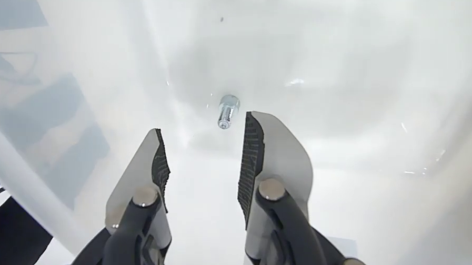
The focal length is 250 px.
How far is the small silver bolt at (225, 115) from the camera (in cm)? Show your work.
Actual size ≈ 2.2 cm
Opposite edges: (221, 129), (232, 95)
Size in pixels = sqrt((232 - 221)^2 + (129 - 95)^2) = 36 px
Distance from the camera = focal length * actual size / size in pixels = 250 * 2.2 / 36 = 15.3 cm
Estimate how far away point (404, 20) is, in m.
0.110
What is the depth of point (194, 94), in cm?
16.2
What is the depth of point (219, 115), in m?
0.171
